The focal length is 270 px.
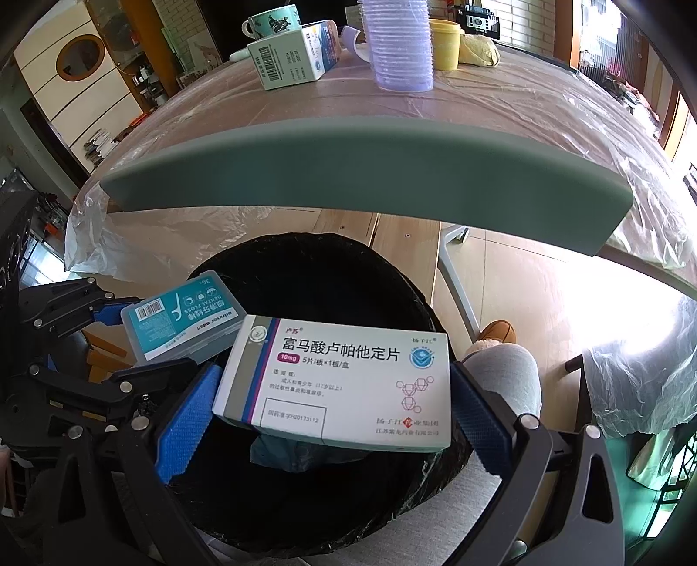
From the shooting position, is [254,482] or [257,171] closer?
[257,171]

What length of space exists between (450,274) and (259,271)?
23.81 inches

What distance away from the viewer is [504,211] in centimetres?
7.6

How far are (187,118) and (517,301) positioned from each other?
1.04 metres

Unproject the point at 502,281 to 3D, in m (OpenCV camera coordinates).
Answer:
(0.624, -0.044, 0.858)

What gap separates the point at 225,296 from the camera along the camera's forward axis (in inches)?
6.69

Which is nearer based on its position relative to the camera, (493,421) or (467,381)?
(493,421)

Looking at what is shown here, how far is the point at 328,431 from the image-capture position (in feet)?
0.29

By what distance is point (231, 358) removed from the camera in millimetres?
107

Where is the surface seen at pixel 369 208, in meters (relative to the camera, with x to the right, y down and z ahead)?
(0.013, -0.032, 0.098)

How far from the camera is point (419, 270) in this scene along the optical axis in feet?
1.43

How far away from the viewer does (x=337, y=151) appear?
79mm

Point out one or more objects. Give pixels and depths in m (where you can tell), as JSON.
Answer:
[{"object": "floss box", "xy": [183, 321], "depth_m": 0.148}, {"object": "yellow cup", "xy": [444, 44]}, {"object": "white medicine box", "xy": [344, 379], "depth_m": 0.099}, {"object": "black bag", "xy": [331, 270], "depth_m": 0.205}]

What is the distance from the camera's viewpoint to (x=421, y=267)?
0.44m

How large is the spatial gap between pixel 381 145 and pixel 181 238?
1.699ft

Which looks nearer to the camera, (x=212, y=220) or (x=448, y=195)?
(x=448, y=195)

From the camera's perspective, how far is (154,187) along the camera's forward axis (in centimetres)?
11.9

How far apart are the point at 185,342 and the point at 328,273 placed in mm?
116
